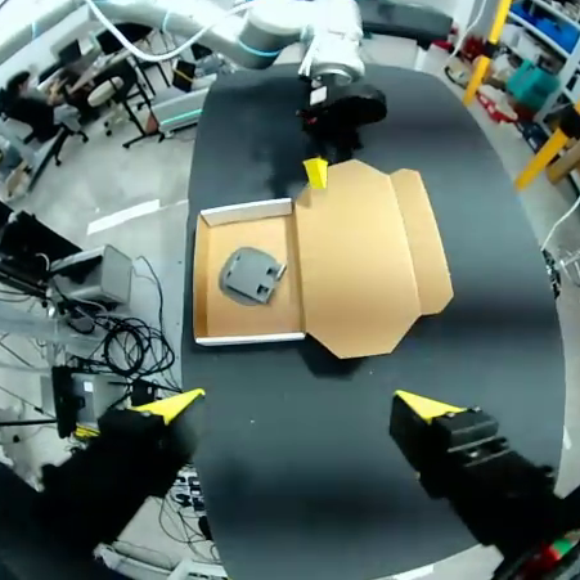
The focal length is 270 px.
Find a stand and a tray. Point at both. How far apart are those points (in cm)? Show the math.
Stand: at (252, 275), depth ≈ 37.3 cm
Tray: at (206, 286), depth ≈ 38.8 cm
Difference in the image plane ≈ 7.5 cm
Depth difference = 38.8 − 37.3 = 1.5 cm
Straight-line distance = √(difference in the image plane² + depth difference²) = √(7.5² + 1.5²) = 7.6 cm
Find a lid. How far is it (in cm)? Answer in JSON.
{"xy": [373, 259], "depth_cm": 33.5}
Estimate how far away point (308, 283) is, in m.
0.34
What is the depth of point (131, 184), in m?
1.41
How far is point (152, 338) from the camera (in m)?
1.03
